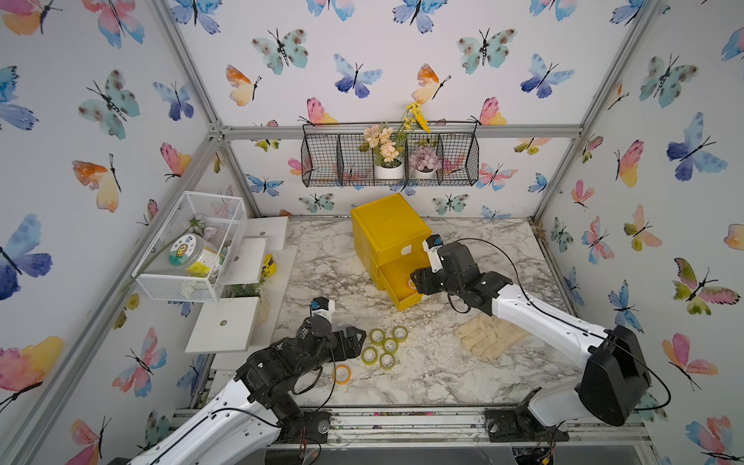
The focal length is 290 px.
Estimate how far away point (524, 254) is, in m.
1.124
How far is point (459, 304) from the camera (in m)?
0.988
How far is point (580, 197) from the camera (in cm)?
100.4
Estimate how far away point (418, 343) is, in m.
0.900
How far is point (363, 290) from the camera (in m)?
1.018
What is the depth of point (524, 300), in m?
0.542
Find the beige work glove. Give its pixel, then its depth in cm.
(487, 338), 90.0 cm
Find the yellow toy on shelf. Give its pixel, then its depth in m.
(269, 263), 0.992 m
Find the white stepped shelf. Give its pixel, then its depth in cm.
(269, 265), 99.7 cm
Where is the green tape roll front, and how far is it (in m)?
(387, 360), 0.864 m
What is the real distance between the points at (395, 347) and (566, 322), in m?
0.516
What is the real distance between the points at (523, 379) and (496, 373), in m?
0.075
